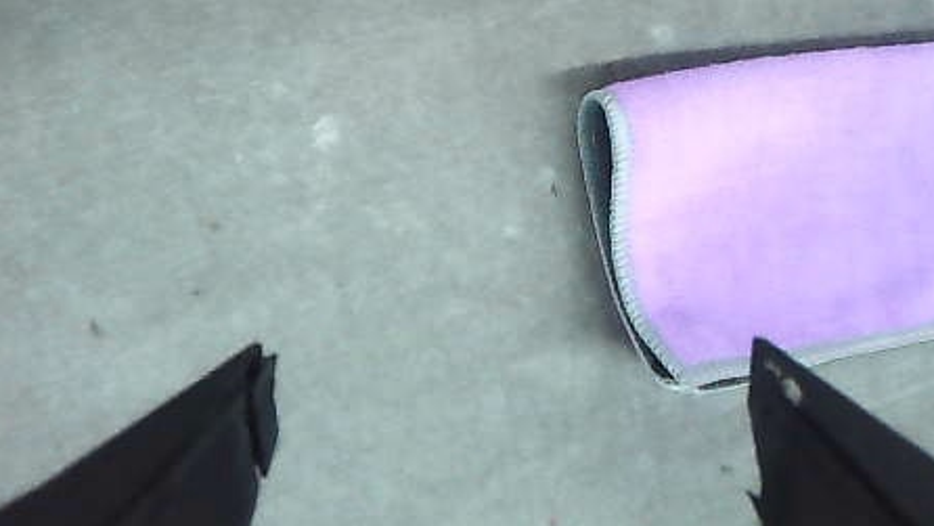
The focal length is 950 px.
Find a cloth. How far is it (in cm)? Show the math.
Pixel: (840, 200)
Opposite edges: (850, 49), (905, 339)
Size in the image = √((905 - 850)² + (339 - 49)²) = 295 px
True size ≈ 11.4 cm
Distance = focal length · true size / size in the image = 950 · 11.4 / 295 = 36.7 cm
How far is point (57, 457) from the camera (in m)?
0.269
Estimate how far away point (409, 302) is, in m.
0.307
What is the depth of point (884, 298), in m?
0.363
